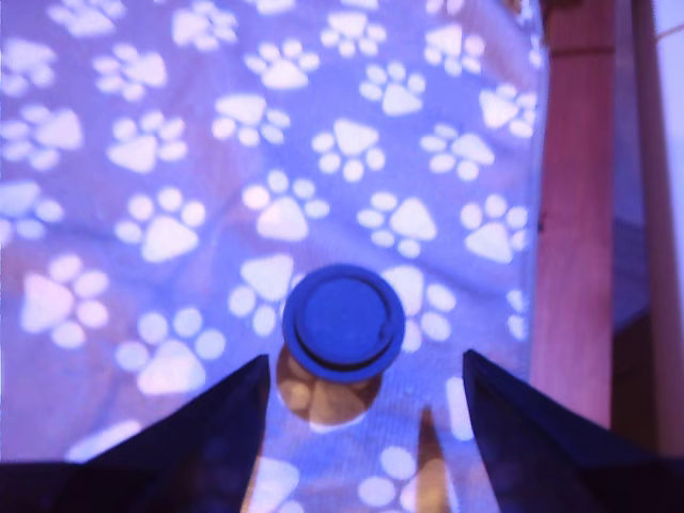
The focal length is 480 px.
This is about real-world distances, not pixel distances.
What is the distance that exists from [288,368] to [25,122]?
0.495ft

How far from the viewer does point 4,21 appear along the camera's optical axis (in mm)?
224

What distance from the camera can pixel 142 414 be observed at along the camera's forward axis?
156mm

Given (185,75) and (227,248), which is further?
(185,75)

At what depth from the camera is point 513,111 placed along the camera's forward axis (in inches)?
9.01

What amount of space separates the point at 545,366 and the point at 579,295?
35mm

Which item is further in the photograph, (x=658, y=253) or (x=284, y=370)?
(x=658, y=253)

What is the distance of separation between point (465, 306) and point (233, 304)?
0.281ft

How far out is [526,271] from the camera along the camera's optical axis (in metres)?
0.193

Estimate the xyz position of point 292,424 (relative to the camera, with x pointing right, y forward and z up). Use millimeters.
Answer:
(-17, 159, -54)

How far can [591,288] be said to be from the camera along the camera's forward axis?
19.6 centimetres

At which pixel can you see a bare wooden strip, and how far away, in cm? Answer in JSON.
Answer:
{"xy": [572, 214], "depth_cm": 21.1}

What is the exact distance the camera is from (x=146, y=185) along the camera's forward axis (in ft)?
0.633

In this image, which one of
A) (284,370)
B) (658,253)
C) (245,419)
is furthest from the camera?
(658,253)

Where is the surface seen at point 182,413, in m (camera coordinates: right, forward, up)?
(-0.032, 0.095, -0.030)

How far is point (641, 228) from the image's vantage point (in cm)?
21.1

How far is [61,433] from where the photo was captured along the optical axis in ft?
0.497

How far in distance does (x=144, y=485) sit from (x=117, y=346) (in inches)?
4.20
